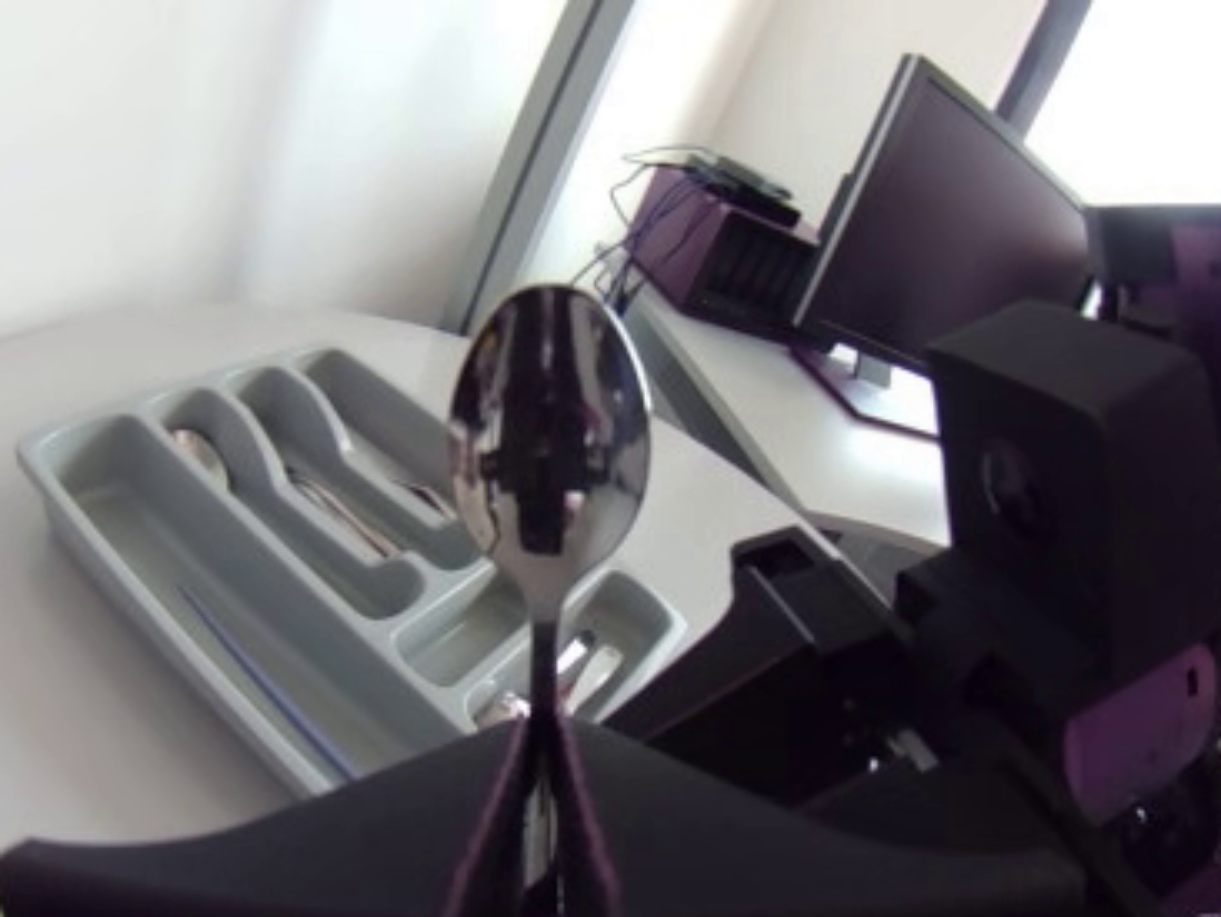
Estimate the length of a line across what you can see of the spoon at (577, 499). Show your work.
True size ≈ 2.6 cm
Endpoints: (459, 512), (641, 493)
Apparent size = √((641 − 459)² + (512 − 493)²) = 183 px
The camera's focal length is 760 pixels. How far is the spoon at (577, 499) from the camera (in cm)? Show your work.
Distance from the camera = focal length × true size ÷ apparent size = 760 × 2.6 ÷ 183 = 10.8 cm
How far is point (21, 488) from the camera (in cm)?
41.6
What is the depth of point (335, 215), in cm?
84.8
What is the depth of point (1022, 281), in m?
1.044
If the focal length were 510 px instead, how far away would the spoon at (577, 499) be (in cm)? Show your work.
Distance from the camera = focal length × true size ÷ apparent size = 510 × 2.6 ÷ 183 = 7.2 cm
